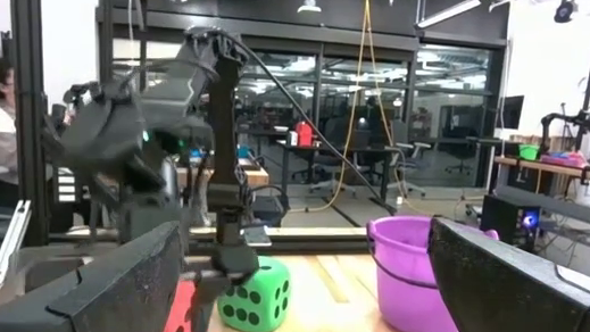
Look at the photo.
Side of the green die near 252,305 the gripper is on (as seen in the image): right
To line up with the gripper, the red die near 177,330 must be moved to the right in this image.
